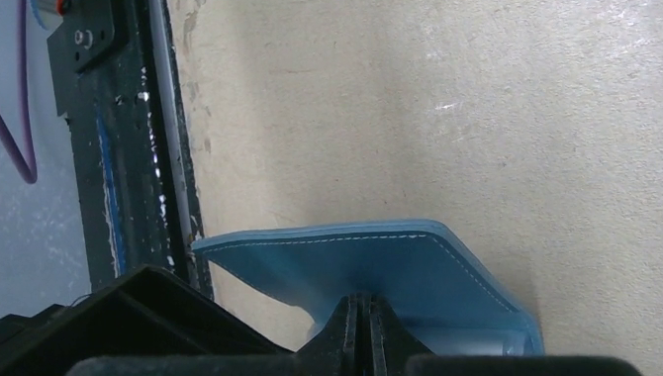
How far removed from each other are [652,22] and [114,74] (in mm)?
322

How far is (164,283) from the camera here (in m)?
0.14

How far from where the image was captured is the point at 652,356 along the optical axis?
120 millimetres

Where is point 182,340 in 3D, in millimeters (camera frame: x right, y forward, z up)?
(-43, 126, -44)

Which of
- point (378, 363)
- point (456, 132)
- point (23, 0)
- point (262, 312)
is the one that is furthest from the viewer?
point (23, 0)

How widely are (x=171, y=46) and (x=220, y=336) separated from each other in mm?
208

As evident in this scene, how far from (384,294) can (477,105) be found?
0.08 m

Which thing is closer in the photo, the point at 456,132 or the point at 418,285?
the point at 418,285

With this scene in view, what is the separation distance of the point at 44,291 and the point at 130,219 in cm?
17.4

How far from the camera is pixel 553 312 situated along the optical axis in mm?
139

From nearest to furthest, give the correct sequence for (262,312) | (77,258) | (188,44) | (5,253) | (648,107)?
(648,107) < (262,312) < (188,44) < (77,258) < (5,253)

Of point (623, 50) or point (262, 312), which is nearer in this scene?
point (623, 50)

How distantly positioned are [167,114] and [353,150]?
15.4 cm

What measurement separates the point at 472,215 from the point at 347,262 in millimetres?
60

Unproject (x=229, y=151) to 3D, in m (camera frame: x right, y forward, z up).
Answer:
(-0.057, 0.250, 0.020)

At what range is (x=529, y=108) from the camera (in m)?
0.14

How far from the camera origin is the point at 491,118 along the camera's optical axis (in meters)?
0.15

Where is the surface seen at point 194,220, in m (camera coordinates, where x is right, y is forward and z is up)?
(-0.084, 0.274, -0.020)

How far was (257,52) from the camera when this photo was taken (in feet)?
0.76

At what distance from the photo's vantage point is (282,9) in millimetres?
220

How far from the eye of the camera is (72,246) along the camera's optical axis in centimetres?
37.1

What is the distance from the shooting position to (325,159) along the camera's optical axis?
204mm

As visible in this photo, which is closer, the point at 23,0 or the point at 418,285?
the point at 418,285
